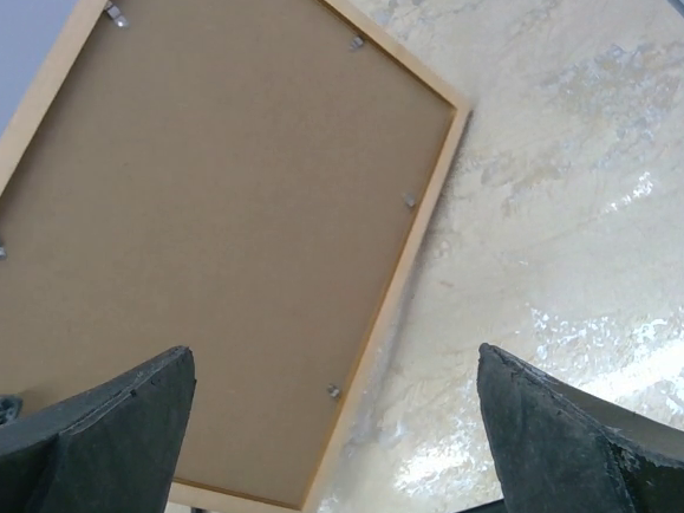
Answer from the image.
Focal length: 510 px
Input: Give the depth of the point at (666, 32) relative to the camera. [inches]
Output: 17.6 in.
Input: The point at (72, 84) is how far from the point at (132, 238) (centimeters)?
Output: 10.7 cm.
